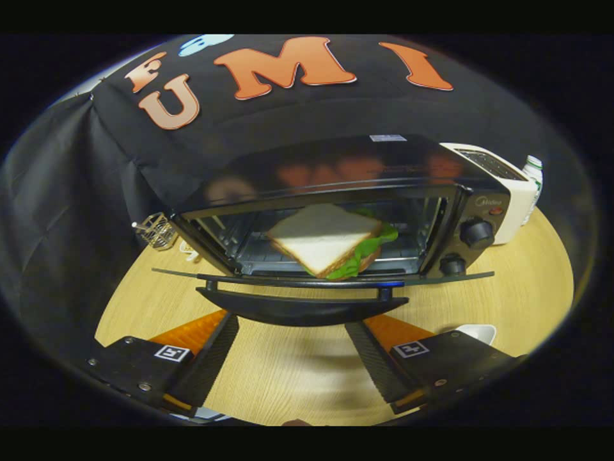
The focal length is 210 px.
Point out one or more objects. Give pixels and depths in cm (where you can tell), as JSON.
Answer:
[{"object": "bottle", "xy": [533, 174]}, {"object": "white pop-up toaster", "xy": [519, 200]}, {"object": "black toaster oven", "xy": [348, 169], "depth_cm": 19.2}]

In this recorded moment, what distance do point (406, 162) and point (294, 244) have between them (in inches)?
6.79

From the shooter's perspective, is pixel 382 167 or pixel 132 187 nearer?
pixel 382 167

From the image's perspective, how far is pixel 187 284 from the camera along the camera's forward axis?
0.379 meters

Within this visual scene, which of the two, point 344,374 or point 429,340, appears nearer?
point 429,340

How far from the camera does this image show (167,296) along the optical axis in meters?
0.363

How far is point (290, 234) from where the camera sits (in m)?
0.279

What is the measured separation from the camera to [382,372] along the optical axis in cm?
7.1

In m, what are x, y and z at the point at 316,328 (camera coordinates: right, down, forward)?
(0.016, 0.149, 0.249)

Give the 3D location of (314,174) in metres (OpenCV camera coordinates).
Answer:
(0.009, -0.063, 0.200)

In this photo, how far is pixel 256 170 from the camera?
0.259m

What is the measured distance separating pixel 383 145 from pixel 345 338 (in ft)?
0.936

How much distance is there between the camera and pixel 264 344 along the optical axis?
24.4cm

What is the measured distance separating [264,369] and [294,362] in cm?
4.4

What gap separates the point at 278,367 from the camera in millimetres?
212

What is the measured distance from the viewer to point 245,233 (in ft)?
1.064

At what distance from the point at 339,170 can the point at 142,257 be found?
673 mm

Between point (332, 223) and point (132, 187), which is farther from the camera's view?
point (132, 187)
